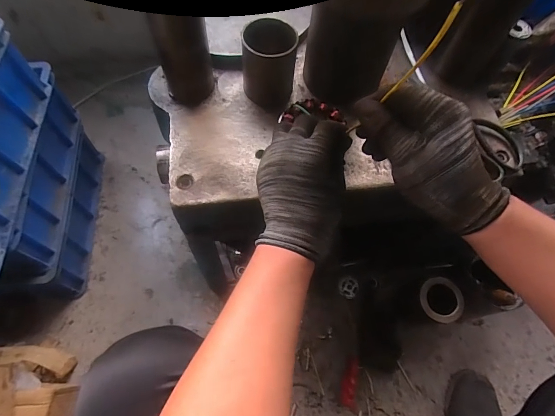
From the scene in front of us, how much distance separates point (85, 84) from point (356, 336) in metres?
1.11

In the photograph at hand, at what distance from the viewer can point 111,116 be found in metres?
1.04

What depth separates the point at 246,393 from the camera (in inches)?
10.15

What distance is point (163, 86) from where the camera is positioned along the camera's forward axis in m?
0.50

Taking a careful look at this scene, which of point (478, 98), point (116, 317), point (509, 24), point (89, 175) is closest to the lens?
point (509, 24)

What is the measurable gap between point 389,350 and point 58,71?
1.24 m

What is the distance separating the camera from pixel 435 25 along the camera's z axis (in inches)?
20.53

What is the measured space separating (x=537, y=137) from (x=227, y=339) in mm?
619

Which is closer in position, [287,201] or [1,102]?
[287,201]

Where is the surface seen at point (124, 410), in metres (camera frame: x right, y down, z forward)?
(-0.129, 0.171, 0.297)

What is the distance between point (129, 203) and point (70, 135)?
0.21 metres

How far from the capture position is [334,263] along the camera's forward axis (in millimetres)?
824

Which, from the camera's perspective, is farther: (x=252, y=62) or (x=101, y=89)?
(x=101, y=89)

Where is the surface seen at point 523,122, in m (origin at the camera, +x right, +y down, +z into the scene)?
(0.431, -0.150, 0.613)

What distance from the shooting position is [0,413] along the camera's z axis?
0.56m

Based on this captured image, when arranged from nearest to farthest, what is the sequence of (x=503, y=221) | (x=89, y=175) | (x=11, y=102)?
(x=503, y=221)
(x=11, y=102)
(x=89, y=175)

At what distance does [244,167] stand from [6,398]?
1.834 ft

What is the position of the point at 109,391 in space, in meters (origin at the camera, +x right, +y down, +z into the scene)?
(-0.145, 0.159, 0.303)

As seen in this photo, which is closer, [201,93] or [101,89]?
[201,93]

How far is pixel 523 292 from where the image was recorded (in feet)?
0.97

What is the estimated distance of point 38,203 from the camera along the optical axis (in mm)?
657

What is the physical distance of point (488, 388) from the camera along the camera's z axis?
2.366ft

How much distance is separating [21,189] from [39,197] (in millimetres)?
84
